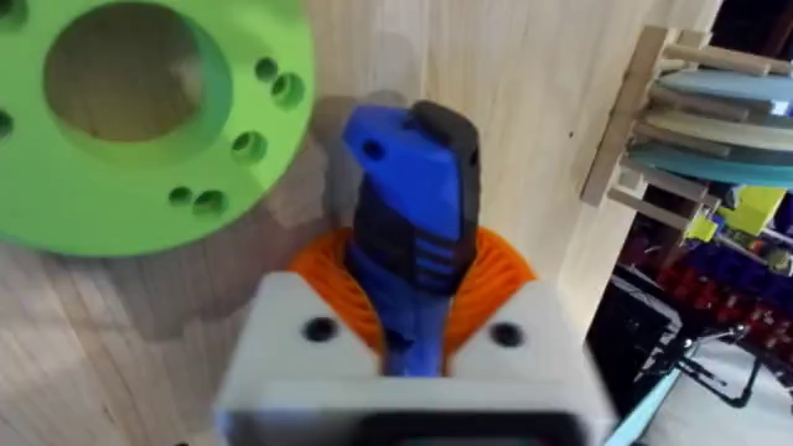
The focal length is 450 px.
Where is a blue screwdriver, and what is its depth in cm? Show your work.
Position in the image: (409, 211)
Opposite edges: (349, 240), (474, 238)
Size in pixels = sqrt((474 - 349)^2 + (240 - 238)^2) = 125 px
True size: about 4.9 cm
Depth = focal length * true size / size in pixels = 450 * 4.9 / 125 = 17.6 cm
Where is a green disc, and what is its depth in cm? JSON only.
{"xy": [138, 113], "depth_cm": 11.5}
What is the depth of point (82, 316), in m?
0.135
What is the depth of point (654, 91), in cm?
29.4
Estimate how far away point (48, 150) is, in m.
0.093
